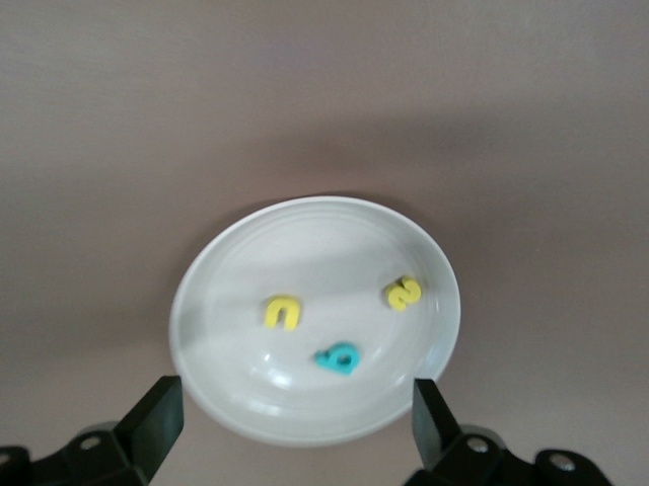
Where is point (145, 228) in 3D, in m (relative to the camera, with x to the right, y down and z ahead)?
(-0.120, -0.011, 0.258)

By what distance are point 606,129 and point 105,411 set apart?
1.402 ft

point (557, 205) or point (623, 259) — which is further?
point (623, 259)

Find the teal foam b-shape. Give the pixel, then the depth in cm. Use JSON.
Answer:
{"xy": [338, 358], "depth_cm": 30.6}

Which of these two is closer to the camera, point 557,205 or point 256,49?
point 256,49

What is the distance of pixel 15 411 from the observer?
29.6 cm

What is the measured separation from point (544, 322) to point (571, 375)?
0.230 feet

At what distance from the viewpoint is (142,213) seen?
0.254 metres

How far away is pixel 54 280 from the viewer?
0.263 metres

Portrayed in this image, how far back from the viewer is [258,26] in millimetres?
224

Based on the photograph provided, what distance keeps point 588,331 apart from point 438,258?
0.575 feet

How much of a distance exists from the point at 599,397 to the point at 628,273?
128 millimetres

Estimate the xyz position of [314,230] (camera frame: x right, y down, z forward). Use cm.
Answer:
(-0.8, -1.0, 26.3)

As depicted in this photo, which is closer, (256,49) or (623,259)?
(256,49)

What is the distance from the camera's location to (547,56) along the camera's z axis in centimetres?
24.9

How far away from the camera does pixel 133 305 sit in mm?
276

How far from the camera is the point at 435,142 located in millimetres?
260

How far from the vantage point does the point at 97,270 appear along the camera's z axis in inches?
10.40

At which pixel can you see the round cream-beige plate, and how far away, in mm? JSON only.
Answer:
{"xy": [326, 243], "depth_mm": 270}
